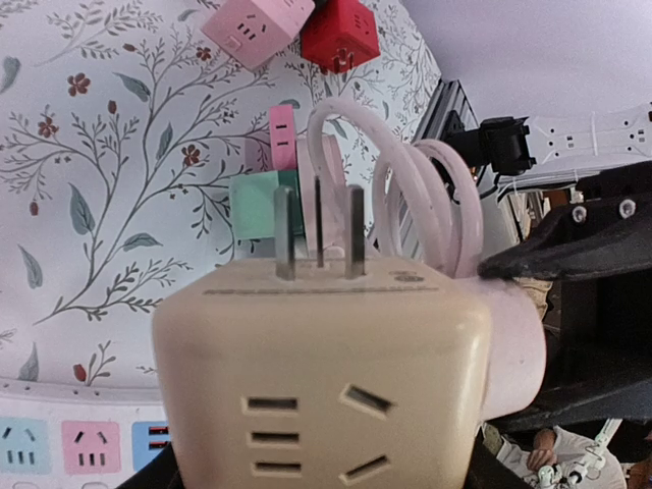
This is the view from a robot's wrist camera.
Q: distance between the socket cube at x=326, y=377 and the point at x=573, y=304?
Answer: 0.128 m.
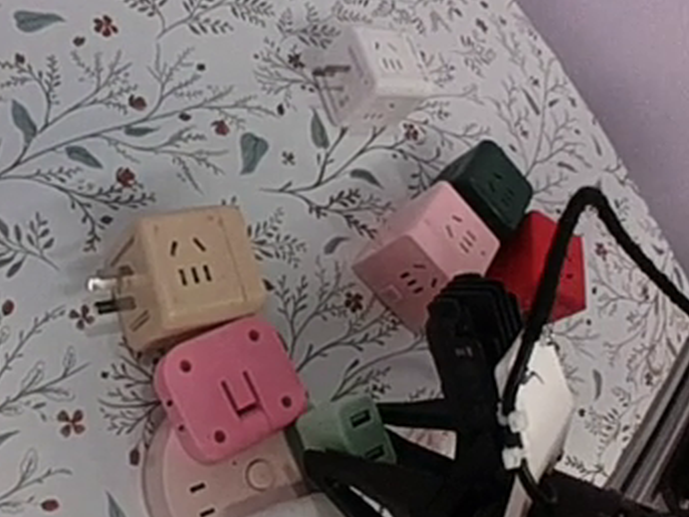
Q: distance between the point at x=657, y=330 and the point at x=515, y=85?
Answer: 0.280 m.
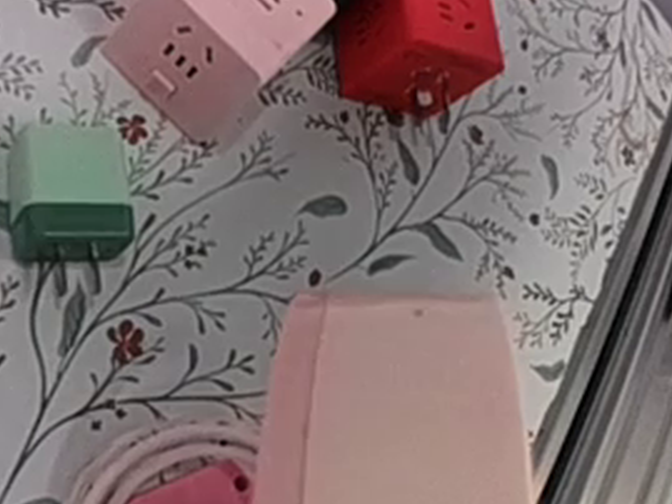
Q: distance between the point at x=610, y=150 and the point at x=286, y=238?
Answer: 0.267 m.
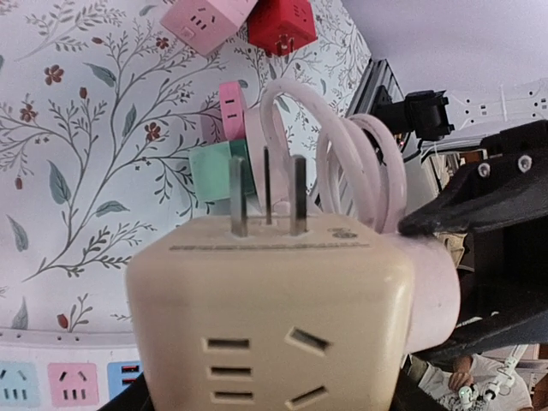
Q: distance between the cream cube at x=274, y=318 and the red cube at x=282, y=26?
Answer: 0.310 m.
